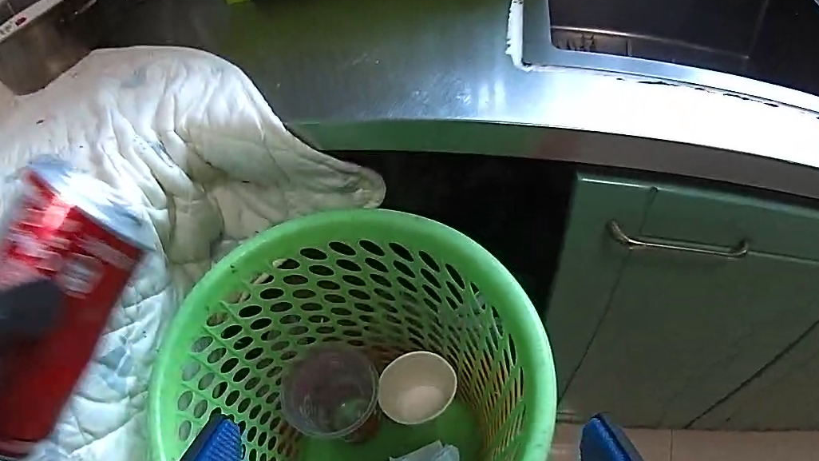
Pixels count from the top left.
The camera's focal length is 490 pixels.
From the camera's view, to reach the green perforated basket at 489,305, which way must the quilted cloth at 154,161 travel horizontally?
A. left B. right
Answer: B.
Considering only the image's vertical axis, to reach the green perforated basket at 489,305, which way does the small white paper cup need to move?
A. up B. down
Answer: A.
In the image, to move the green perforated basket at 489,305 to the sink at 713,9, is the direction down or up?
A. up B. down
Answer: A.
Looking at the gripper camera image, is the small white paper cup narrower than 4 cm?
A. No B. Yes
Answer: A.
So in this shot, is the quilted cloth at 154,161 right or left of the small white paper cup?
A. right B. left
Answer: B.
In this image, would the green perforated basket at 489,305 be right or left of the sink at 713,9?
A. left B. right
Answer: A.
As seen in the frame, should the green perforated basket at 489,305 be carried up or down to reach the quilted cloth at 154,161?
A. down B. up
Answer: B.
The sink at 713,9 stays put; to reach it, must the green perforated basket at 489,305 move farther from the camera or closer to it?
A. closer B. farther
Answer: B.
